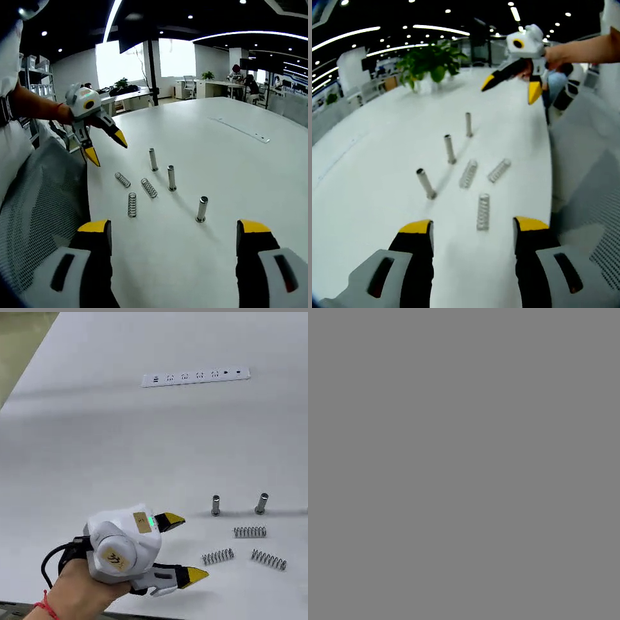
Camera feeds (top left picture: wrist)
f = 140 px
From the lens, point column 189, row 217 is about 21 cm away.
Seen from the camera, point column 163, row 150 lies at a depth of 41 cm.
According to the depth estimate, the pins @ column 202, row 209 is 18 cm from the camera.
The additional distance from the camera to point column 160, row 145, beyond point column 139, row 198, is 17 cm.
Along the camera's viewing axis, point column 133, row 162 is 38 cm out.
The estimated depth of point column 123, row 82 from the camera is 285 cm.
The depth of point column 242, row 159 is 31 cm.
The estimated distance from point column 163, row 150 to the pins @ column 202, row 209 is 25 cm.
